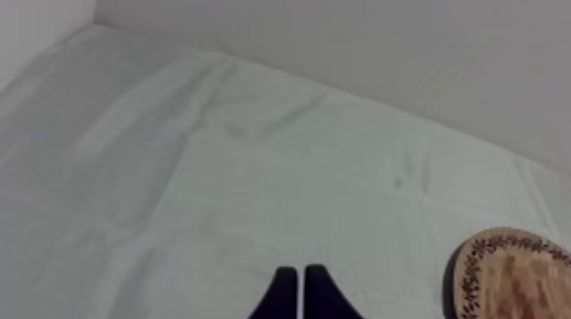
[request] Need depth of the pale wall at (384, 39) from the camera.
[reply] That's 0.619 meters.
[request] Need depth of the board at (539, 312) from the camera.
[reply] That's 0.356 meters.
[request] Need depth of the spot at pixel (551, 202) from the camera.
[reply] That's 0.566 meters.
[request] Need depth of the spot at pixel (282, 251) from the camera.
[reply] That's 0.367 meters.
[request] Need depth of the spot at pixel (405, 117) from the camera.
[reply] That's 0.648 meters.
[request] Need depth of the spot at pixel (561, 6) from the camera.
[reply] That's 0.525 meters.
